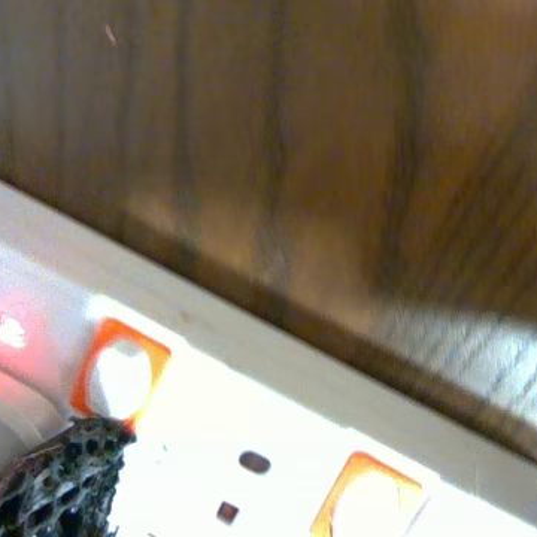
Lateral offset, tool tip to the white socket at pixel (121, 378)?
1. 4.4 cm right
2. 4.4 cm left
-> 2
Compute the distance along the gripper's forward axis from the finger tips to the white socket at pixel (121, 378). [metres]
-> 0.006 m
